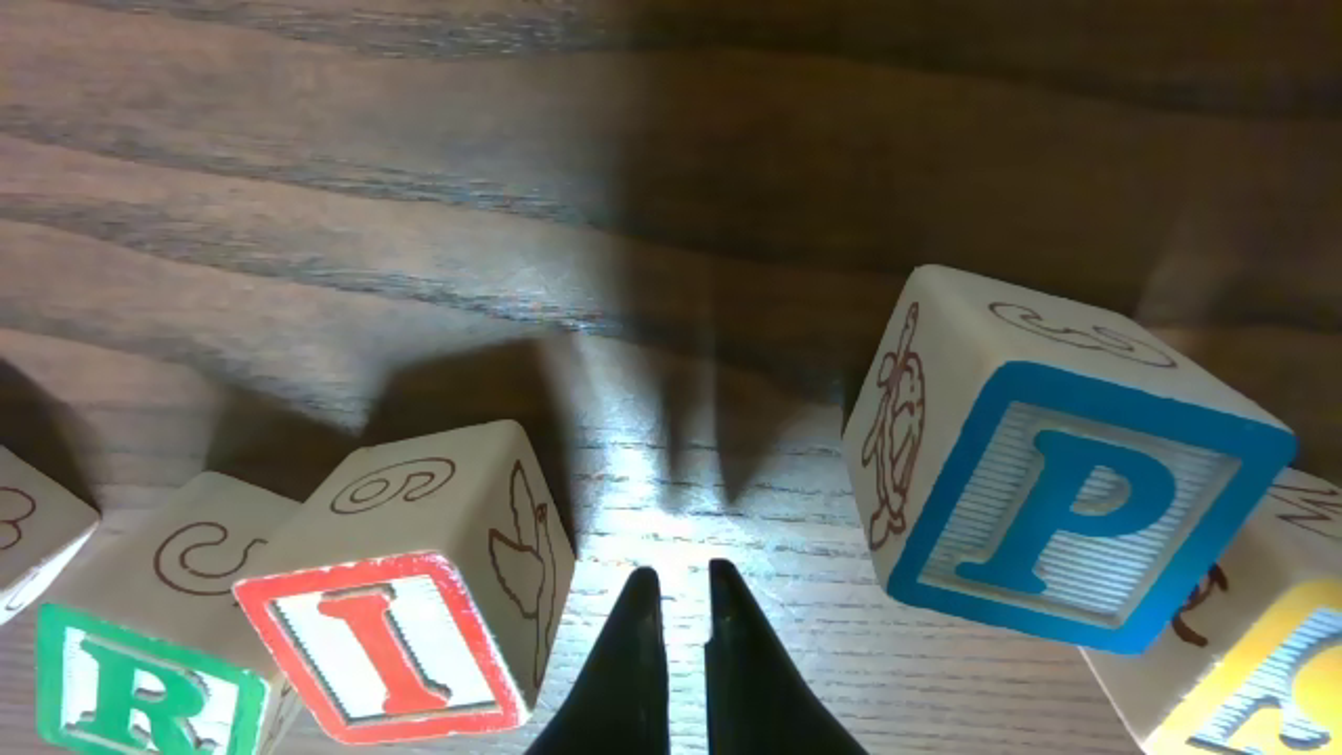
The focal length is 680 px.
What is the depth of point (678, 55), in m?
0.08
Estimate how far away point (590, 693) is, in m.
0.06
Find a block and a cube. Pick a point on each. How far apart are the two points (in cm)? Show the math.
Block: pixel (1064, 464), depth: about 6.4 cm
Cube: pixel (1231, 688), depth: about 7.4 cm
Difference across the image: about 3.6 cm
Depth difference = 7.4 - 6.4 = 1.0 cm
Distance = sqrt(difference across the image^2 + depth difference^2) = sqrt(3.6^2 + 1.0^2) = 3.7 cm
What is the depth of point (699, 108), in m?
0.08
